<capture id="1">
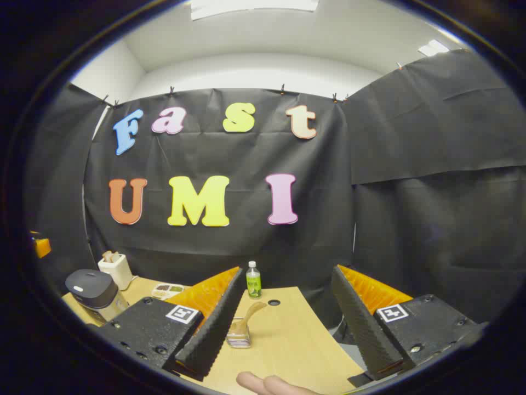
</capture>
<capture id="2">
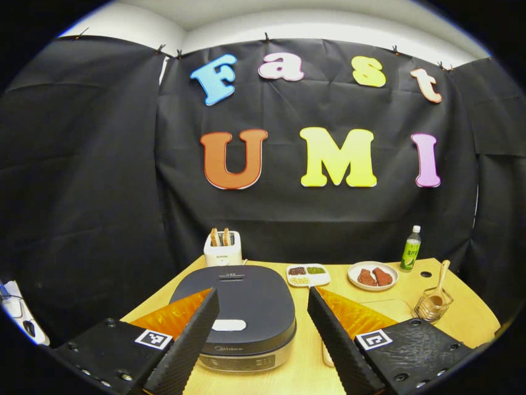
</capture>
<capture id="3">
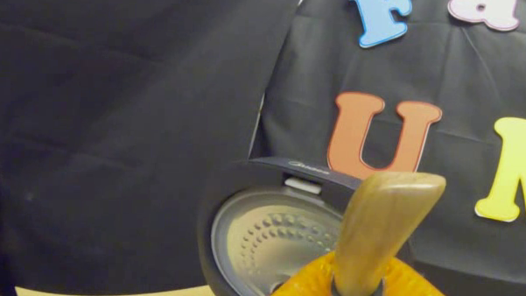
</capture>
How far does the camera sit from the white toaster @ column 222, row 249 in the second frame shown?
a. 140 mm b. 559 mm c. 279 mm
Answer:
b
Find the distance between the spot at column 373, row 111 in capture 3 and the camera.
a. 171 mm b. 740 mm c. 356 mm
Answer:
b
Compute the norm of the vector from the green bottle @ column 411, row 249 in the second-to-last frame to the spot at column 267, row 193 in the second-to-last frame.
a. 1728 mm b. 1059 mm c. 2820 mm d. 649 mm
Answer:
d
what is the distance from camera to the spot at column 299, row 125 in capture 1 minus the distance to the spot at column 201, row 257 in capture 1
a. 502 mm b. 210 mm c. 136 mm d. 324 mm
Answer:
c
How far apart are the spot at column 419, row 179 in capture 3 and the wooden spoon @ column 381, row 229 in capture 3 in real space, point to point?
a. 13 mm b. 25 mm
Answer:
b
